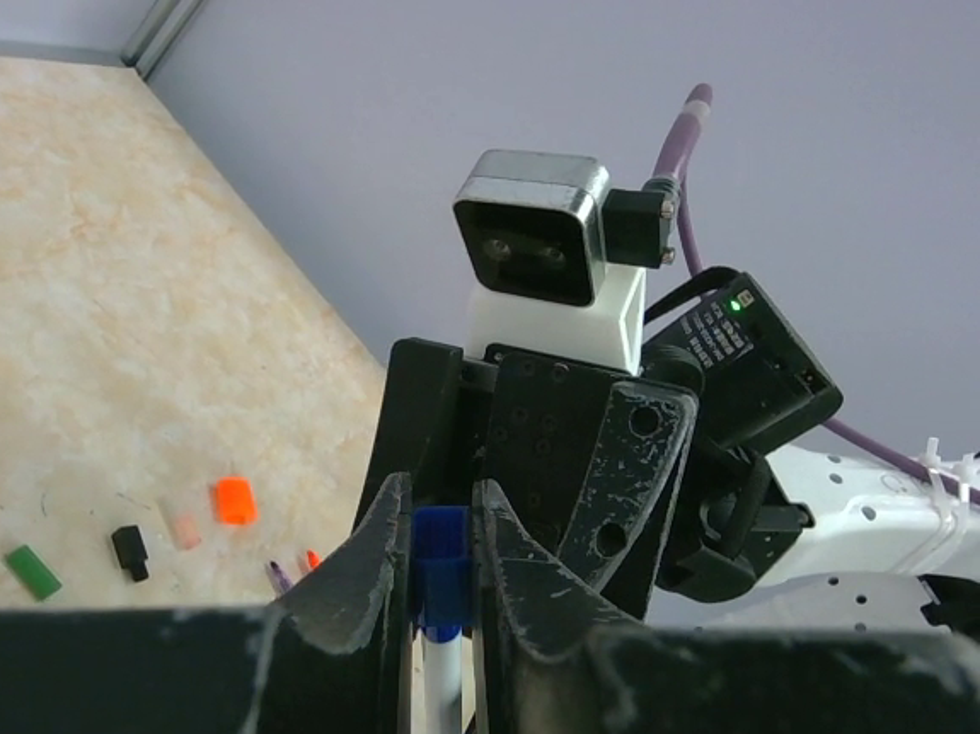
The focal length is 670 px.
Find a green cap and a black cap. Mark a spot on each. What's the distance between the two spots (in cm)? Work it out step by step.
Green cap: pixel (33, 571), depth ≈ 35.6 cm
Black cap: pixel (130, 549), depth ≈ 40.1 cm
Offset across the image ≈ 3.2 cm
Depth offset = 40.1 - 35.6 = 4.5 cm
Straight-line distance = √(offset across the image² + depth offset²) = √(3.2² + 4.5²) = 5.5 cm
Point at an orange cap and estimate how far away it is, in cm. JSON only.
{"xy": [234, 499], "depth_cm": 48.4}
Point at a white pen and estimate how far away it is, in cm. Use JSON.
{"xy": [442, 690], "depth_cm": 15.7}
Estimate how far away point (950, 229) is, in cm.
61.5
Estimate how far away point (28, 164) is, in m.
0.521
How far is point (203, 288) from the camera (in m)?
0.601
